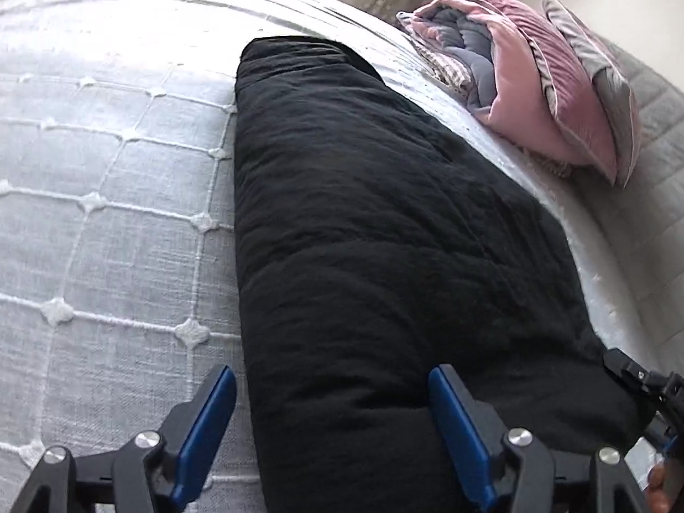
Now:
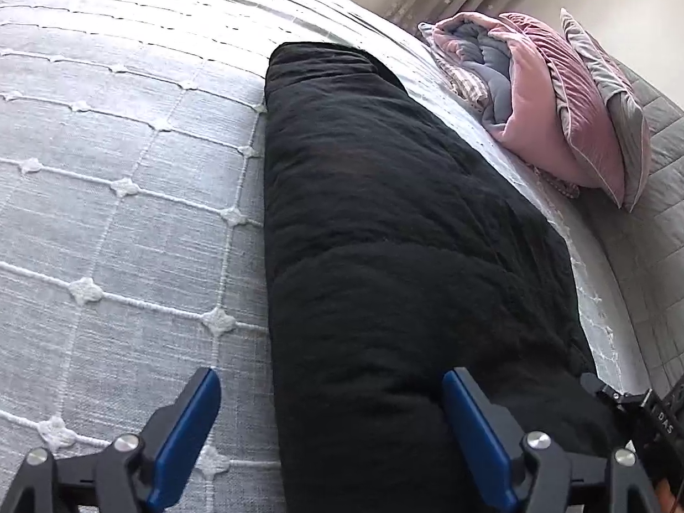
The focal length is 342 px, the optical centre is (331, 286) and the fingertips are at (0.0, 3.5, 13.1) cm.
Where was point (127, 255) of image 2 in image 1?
[96, 271]
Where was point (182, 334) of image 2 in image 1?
[155, 349]
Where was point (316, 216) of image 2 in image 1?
[282, 216]
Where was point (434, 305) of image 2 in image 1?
[411, 308]
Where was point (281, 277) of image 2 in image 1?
[248, 284]
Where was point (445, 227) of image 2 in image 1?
[422, 222]
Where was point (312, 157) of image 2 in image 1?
[278, 154]
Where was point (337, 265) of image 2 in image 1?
[304, 268]
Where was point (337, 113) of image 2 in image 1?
[305, 107]
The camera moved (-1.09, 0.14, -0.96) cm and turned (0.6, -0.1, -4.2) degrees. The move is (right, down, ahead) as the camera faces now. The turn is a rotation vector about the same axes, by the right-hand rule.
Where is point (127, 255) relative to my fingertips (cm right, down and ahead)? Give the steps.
In image 1: (96, 271)
Lens distortion: too large to triangulate
Depth ≈ 14.4 cm
Right of the camera ≈ -9.9 cm
Down from the camera ≈ -1.5 cm
Offset = (right, down, depth) - fingertips = (-9.9, -1.5, 14.4) - (0.0, 3.5, 13.1) = (-9.9, -5.0, 1.3) cm
Between the fingers? no
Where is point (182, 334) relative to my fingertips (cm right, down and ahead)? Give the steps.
In image 1: (155, 349)
Lens distortion: too large to triangulate
Depth ≈ 14.0 cm
Right of the camera ≈ -6.6 cm
Down from the camera ≈ 2.1 cm
Offset = (right, down, depth) - fingertips = (-6.6, 2.1, 14.0) - (0.0, 3.5, 13.1) = (-6.6, -1.4, 0.9) cm
Between the fingers? no
